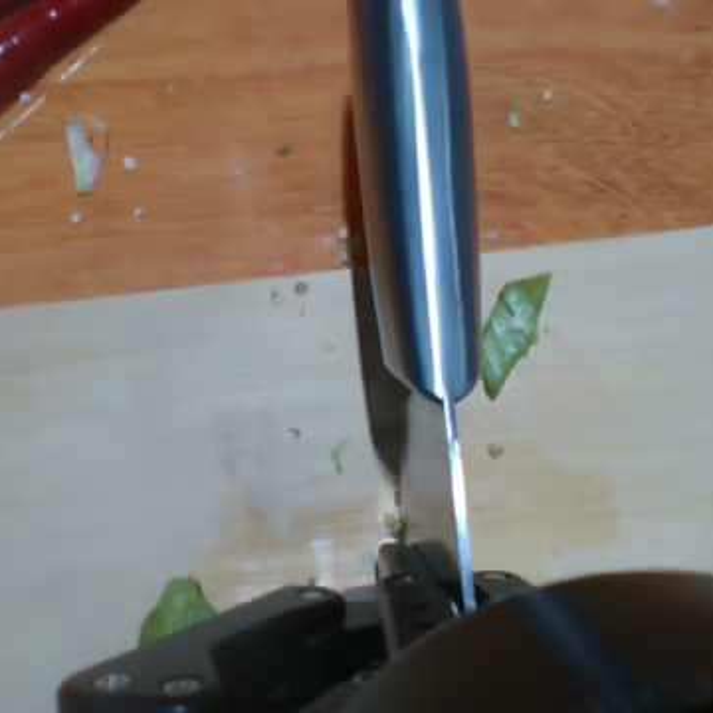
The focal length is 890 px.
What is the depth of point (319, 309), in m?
0.249
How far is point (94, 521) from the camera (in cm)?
24.0
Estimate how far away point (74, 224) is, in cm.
27.7
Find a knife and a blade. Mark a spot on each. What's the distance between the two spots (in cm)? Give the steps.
Knife: at (412, 105), depth: about 16.8 cm
Blade: at (434, 486), depth: about 17.3 cm
Difference across the image: about 7.2 cm
Depth difference = 17.3 - 16.8 = 0.5 cm
Straight-line distance = sqrt(difference across the image^2 + depth difference^2) = sqrt(7.2^2 + 0.5^2) = 7.2 cm
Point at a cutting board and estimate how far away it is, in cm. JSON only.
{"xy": [82, 448], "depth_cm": 24.4}
